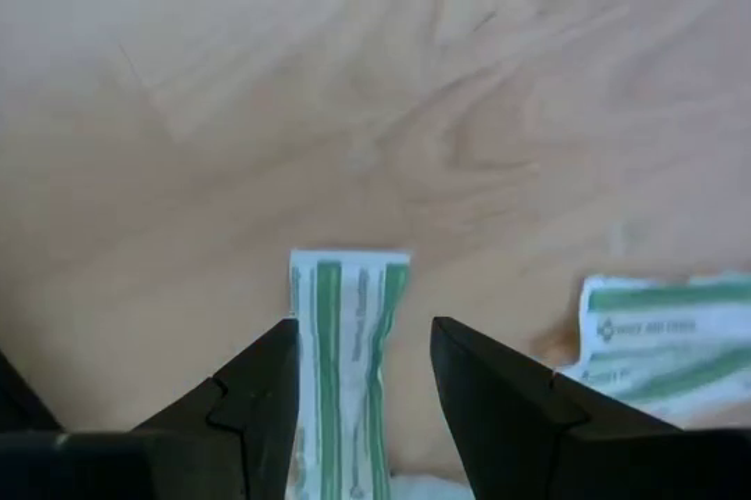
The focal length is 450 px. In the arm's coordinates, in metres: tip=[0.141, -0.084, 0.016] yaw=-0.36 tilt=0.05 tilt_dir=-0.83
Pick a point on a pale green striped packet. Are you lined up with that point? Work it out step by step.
Pale green striped packet: at (348, 334)
Where the gripper would land: (351, 287)
Gap right in the picture ≈ -0.001 m
Gap up in the picture ≈ -0.015 m
Picture right, in the arm's axes = (cos(yaw), sin(yaw)) = (cos(-0.36), sin(-0.36)) = (0.936, -0.352)
Picture up, in the arm's axes = (-sin(yaw), cos(yaw)) = (0.352, 0.936)
Move = gap right × picture right + gap up × picture up = -0.001 × (0.936, -0.352) + (-0.015) × (0.352, 0.936) = (-0.006, -0.014) m
Goal = tip + move = (0.141, -0.084) + (-0.006, -0.014) = (0.135, -0.098) m
Distance to move = √((-0.006)² + (-0.014)²) = 0.015 m
Lined up (within 0.02 m)? 0.015 < 0.02, so yes
